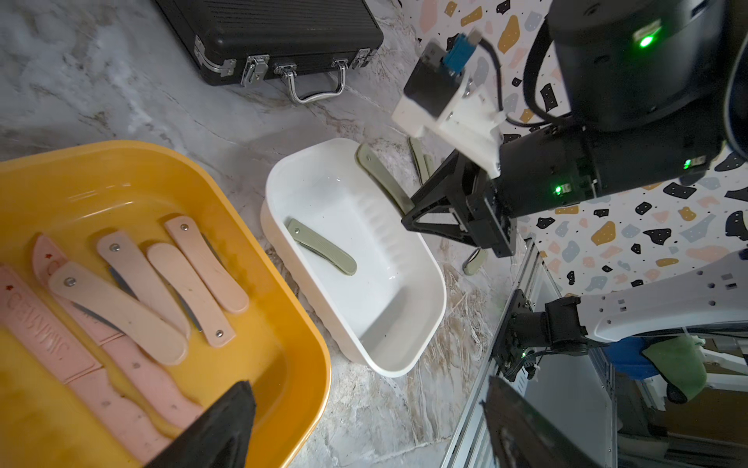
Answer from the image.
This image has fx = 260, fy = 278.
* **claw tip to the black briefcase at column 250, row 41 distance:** 13 inches
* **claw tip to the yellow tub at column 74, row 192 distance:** 10 inches
